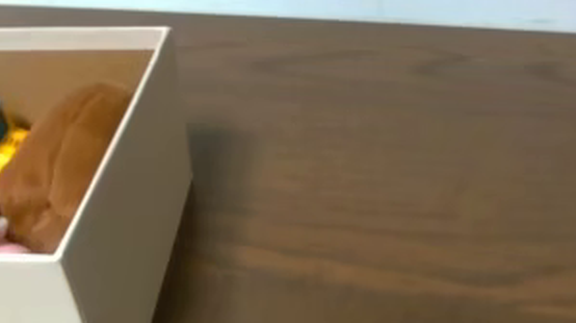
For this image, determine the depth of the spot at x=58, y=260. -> ~19.9 centimeters.
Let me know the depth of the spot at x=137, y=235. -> ~28.4 centimeters.
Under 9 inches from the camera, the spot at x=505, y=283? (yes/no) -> No.
